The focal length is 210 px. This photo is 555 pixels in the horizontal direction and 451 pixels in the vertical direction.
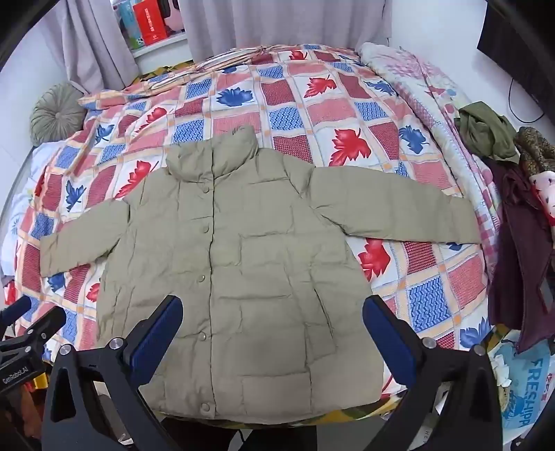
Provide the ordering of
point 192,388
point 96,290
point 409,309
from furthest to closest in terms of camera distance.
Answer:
1. point 96,290
2. point 409,309
3. point 192,388

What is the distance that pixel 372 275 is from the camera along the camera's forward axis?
35.9 cm

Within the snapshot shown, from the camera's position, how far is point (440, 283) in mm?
334

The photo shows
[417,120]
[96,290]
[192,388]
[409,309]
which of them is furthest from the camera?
[417,120]

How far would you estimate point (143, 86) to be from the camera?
2.037 feet

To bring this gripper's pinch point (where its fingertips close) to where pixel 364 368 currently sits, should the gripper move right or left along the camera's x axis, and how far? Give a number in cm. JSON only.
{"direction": "right", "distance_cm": 14.3}

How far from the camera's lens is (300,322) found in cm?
31.5

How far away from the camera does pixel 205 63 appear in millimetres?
633

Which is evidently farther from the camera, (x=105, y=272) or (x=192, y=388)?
(x=105, y=272)

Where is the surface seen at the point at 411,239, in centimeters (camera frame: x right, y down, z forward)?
(27.6, 0.5, 35.8)

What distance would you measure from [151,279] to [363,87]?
35.45 inches

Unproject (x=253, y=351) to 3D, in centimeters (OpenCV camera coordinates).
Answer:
(-2.9, 17.5, 29.3)

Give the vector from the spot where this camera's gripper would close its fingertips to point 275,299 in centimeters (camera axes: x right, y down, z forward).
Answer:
(0.5, 6.7, 21.1)

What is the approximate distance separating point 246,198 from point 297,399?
0.384m

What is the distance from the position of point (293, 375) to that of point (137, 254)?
384 millimetres

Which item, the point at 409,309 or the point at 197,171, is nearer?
the point at 409,309

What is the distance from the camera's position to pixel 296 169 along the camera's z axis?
0.453 metres

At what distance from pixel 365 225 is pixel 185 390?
1.409ft

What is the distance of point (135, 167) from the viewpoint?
20.64 inches

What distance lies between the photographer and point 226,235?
405mm

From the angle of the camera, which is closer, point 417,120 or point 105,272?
point 105,272

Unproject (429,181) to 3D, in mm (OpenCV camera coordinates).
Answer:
(424, -148, 444)

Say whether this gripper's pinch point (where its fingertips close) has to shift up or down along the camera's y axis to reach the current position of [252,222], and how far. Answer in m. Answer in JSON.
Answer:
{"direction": "up", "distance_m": 0.064}

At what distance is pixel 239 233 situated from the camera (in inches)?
15.96

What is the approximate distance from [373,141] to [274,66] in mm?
521

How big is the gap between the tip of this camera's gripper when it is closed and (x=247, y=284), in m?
0.234

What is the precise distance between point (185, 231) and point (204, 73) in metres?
0.703
